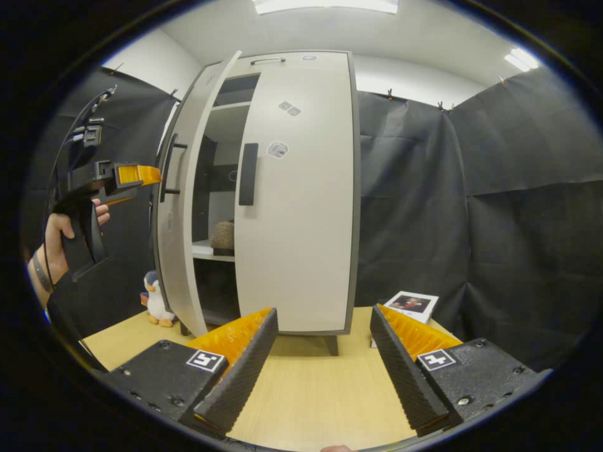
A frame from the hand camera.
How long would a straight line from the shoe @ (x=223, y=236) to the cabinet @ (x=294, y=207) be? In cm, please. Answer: 17.4 centimeters.
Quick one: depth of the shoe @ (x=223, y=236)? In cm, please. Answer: 42.5 centimeters.
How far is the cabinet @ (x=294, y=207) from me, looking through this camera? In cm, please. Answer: 40.8 centimeters.
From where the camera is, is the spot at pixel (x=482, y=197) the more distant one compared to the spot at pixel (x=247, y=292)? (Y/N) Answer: Y.
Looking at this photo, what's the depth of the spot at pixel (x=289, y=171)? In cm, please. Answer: 40.4 centimeters.
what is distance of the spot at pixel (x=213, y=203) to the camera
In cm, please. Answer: 73.7 centimeters.
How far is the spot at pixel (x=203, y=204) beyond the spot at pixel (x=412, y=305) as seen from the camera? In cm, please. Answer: 13.1 centimeters.
